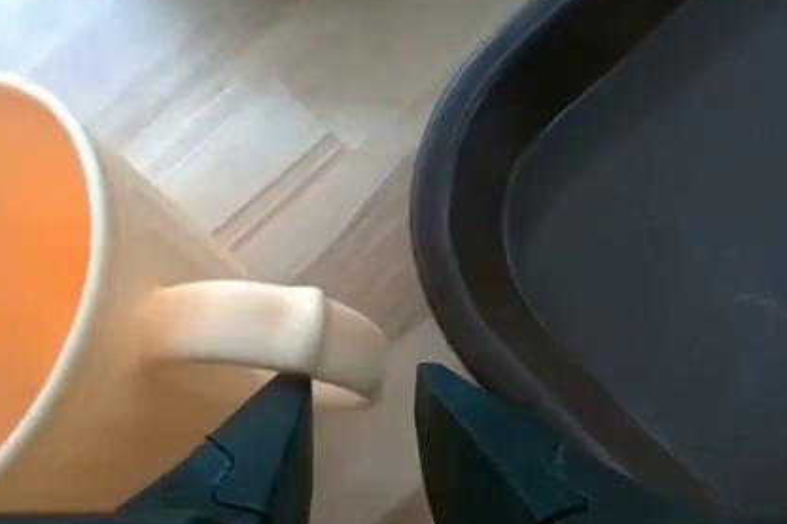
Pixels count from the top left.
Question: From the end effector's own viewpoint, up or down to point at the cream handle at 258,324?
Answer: up

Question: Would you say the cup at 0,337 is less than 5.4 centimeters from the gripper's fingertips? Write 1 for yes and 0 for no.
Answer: 0

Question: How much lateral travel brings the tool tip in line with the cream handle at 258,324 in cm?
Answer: 1.9 centimeters left

